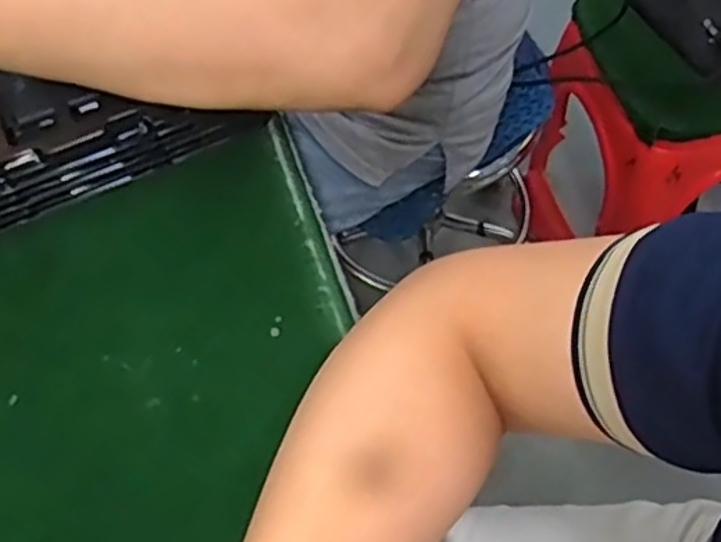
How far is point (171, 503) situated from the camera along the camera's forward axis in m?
0.36

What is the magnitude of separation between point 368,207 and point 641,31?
37.4 centimetres

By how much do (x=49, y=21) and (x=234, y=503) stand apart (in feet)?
0.83

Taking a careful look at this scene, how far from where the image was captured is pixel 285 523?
0.943 feet

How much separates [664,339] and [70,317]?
297 millimetres

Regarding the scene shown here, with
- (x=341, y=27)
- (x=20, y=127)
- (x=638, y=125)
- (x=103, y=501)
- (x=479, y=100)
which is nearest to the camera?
(x=103, y=501)

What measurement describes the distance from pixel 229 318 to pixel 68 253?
0.325 feet

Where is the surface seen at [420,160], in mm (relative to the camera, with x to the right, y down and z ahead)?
(65, -113, 814)

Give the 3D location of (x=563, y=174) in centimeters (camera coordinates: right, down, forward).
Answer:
(34.1, -16.1, 129.3)

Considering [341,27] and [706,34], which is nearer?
[341,27]

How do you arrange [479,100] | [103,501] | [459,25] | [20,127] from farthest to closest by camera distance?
1. [479,100]
2. [459,25]
3. [20,127]
4. [103,501]

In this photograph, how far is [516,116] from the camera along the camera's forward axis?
904 mm

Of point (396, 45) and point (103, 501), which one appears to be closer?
point (103, 501)

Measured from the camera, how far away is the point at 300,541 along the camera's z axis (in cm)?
28.3

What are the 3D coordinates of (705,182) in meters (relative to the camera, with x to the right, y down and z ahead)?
(0.399, -0.102, 0.874)

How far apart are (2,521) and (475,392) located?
8.41 inches

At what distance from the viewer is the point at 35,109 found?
0.46m

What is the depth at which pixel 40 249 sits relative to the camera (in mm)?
448

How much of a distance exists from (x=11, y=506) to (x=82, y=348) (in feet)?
0.26

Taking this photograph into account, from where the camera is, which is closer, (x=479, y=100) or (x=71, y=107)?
(x=71, y=107)

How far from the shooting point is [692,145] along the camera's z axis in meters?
0.83

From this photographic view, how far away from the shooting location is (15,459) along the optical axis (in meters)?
0.38

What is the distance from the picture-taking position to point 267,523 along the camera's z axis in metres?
0.29
